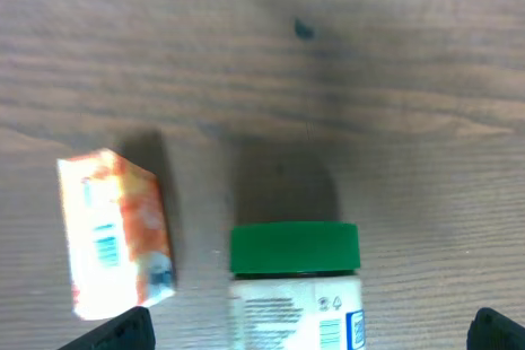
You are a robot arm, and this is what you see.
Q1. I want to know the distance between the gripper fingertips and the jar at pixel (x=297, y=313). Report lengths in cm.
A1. 6.0 cm

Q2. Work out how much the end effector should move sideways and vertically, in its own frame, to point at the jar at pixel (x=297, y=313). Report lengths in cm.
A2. 0.4 cm to the left, 3.8 cm down

